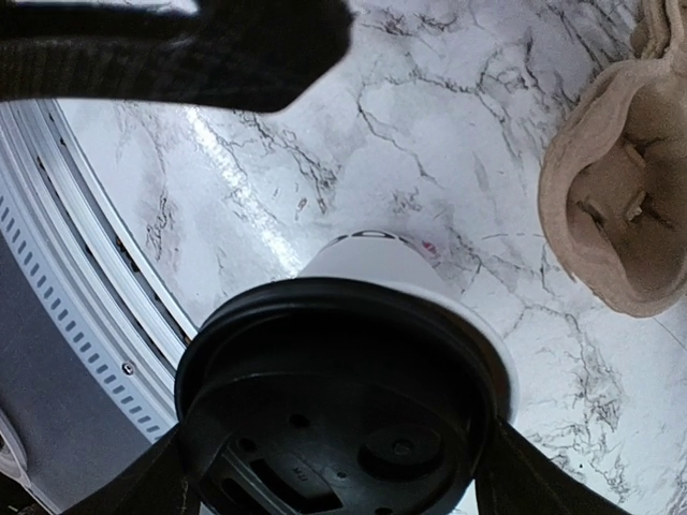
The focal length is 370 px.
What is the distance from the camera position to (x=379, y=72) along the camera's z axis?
0.166 m

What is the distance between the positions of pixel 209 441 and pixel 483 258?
16.1 cm

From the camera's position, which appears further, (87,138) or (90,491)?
(90,491)

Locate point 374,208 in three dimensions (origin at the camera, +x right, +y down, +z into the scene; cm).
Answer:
(2.0, -2.3, 18.6)

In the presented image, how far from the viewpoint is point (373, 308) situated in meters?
0.072

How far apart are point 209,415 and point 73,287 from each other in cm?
22.7

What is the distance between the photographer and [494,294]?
7.56 inches

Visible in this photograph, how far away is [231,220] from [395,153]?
9.3cm

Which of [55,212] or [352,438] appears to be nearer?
[352,438]

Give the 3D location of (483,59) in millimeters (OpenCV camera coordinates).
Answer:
(74, -97, 157)

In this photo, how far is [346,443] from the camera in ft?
0.228

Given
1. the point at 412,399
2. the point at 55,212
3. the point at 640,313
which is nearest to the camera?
the point at 412,399

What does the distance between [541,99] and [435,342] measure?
0.513 feet

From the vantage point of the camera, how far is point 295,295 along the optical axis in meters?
0.074

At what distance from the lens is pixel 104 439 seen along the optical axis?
0.275 meters

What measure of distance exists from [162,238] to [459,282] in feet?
0.563

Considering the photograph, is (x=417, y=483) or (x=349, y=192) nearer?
(x=417, y=483)

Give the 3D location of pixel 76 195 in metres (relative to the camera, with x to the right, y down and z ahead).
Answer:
(-0.172, -0.039, 0.204)

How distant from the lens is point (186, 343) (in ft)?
0.750

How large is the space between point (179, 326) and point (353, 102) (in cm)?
17.3

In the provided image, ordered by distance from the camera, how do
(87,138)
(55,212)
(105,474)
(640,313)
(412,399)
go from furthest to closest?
(105,474) > (55,212) > (87,138) > (640,313) > (412,399)

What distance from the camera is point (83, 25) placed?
2.5cm

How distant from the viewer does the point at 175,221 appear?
7.84 inches
